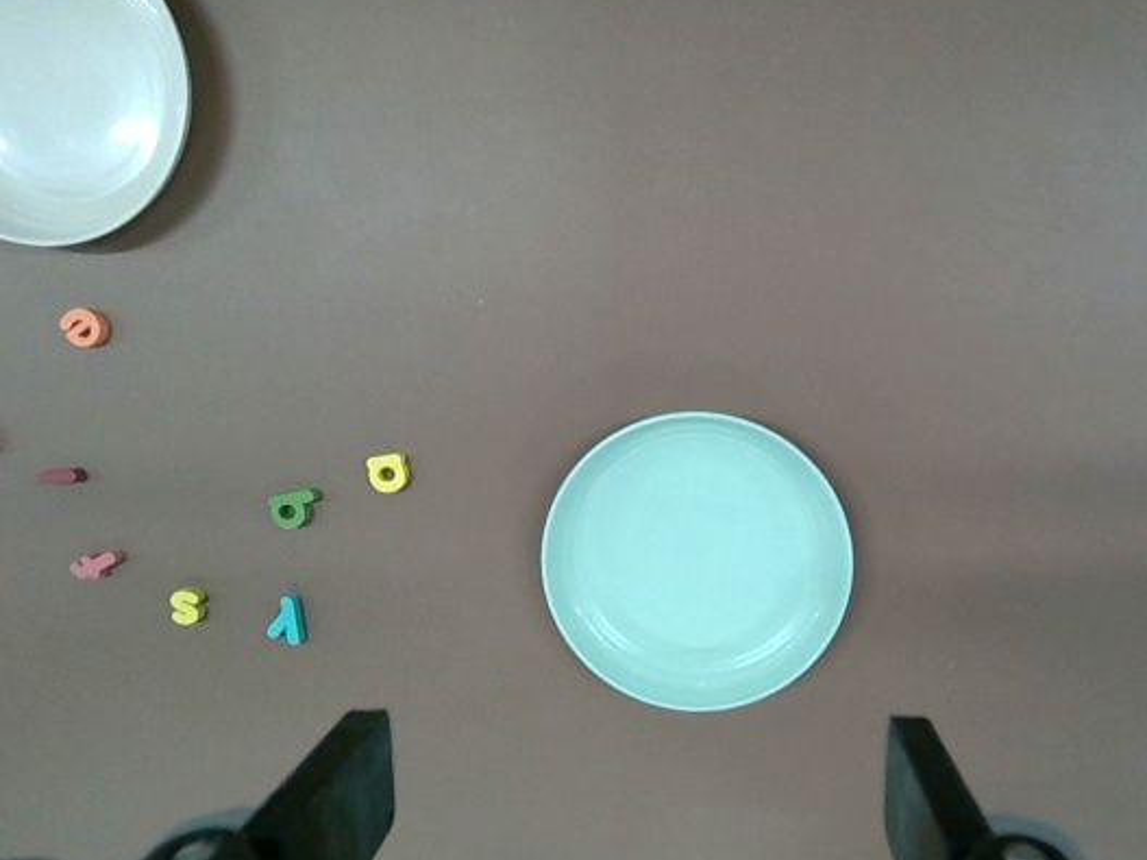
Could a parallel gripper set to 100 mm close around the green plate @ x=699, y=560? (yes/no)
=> no
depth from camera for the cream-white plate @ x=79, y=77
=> 522 mm, roughly.
